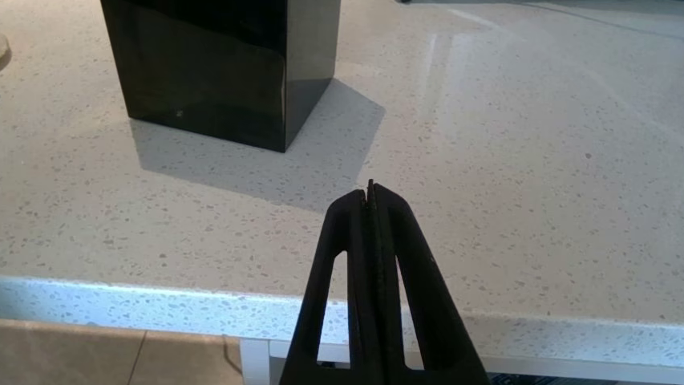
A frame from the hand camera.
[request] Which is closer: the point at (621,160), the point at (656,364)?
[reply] The point at (656,364)
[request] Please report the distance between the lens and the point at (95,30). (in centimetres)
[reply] Roughly 50.0 centimetres
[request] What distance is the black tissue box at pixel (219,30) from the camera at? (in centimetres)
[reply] Roughly 32.7 centimetres
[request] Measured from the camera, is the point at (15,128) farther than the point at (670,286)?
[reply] Yes
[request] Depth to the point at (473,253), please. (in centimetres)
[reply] Roughly 32.3 centimetres
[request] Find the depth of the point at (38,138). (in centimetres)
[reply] Roughly 36.9 centimetres
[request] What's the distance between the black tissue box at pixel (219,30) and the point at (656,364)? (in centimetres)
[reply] Roughly 33.9 centimetres
